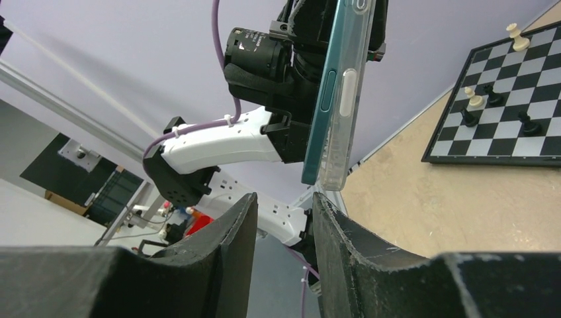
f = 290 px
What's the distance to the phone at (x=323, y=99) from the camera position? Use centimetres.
12.4 cm
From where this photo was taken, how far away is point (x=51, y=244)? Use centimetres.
225.0 cm
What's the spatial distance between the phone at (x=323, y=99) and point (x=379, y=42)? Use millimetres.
86 mm
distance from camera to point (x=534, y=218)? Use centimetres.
40.2 cm
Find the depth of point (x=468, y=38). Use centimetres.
66.1 cm
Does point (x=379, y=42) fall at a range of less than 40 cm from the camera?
yes
